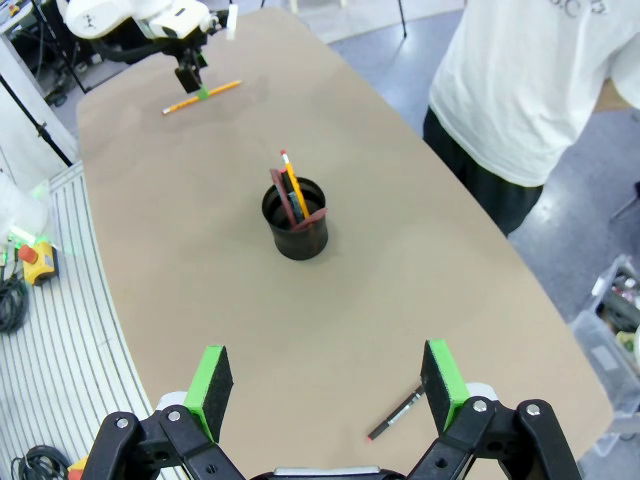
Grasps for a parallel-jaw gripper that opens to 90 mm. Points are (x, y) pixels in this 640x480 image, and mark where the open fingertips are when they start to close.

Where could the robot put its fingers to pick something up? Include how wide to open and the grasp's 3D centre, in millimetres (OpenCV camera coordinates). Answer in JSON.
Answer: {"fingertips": [[267, 237], [332, 222]], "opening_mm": 87, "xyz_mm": [-25, -26, 475]}

